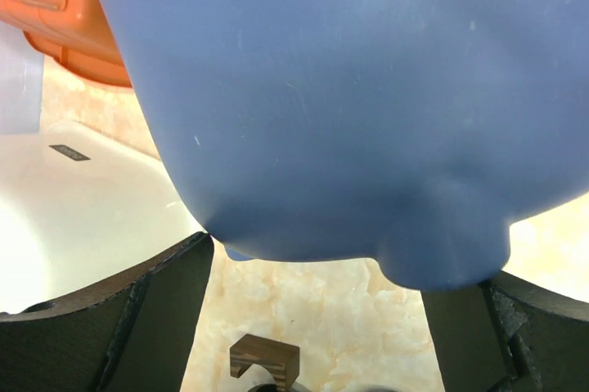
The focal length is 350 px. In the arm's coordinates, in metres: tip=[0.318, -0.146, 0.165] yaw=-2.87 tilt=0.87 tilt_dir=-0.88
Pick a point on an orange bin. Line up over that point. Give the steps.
Orange bin: pixel (64, 24)
Where the gripper would land: (311, 241)
Offset right in the image ≈ -0.219 m
Offset up in the image ≈ 0.135 m
Image right, in the arm's axes = (cos(yaw), sin(yaw)) = (cos(-2.87), sin(-2.87)) = (-0.963, -0.268)
Image up, in the arm's axes = (-sin(yaw), cos(yaw)) = (0.268, -0.963)
Move = offset right · image right + offset up · image up = -0.219 · (-0.963, -0.268) + 0.135 · (0.268, -0.963) = (0.247, -0.071) m
Goal = tip + move = (0.318, -0.146) + (0.247, -0.071) = (0.565, -0.217) m
Distance to move = √(0.247² + (-0.071)²) = 0.257 m
Already lined up (within 0.02 m)? 0.257 ≥ 0.02, so no
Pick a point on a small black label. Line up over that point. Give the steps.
Small black label: pixel (75, 155)
Where the gripper would land: (311, 241)
Offset right in the image ≈ -0.301 m
Offset up in the image ≈ 0.040 m
Image right, in the arm's axes = (cos(yaw), sin(yaw)) = (cos(-2.87), sin(-2.87)) = (-0.963, -0.268)
Image up, in the arm's axes = (-sin(yaw), cos(yaw)) = (0.268, -0.963)
Move = offset right · image right + offset up · image up = -0.301 · (-0.963, -0.268) + 0.040 · (0.268, -0.963) = (0.301, 0.042) m
Goal = tip + move = (0.318, -0.146) + (0.301, 0.042) = (0.619, -0.104) m
Distance to move = √(0.301² + 0.042²) = 0.304 m
Already lined up (within 0.02 m)? 0.304 ≥ 0.02, so no
